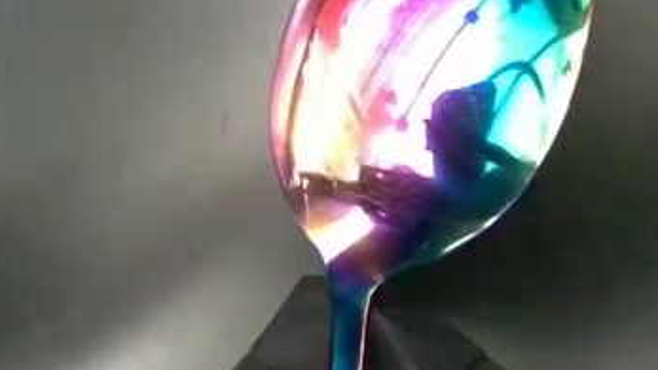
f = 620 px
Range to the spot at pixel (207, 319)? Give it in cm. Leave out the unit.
12.9
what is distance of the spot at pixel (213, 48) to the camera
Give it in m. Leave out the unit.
0.117
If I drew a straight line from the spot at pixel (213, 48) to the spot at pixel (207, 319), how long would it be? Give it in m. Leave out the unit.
0.057
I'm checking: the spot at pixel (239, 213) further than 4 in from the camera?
yes
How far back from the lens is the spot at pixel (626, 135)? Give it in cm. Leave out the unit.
10.3
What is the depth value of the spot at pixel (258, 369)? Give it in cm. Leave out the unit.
6.9
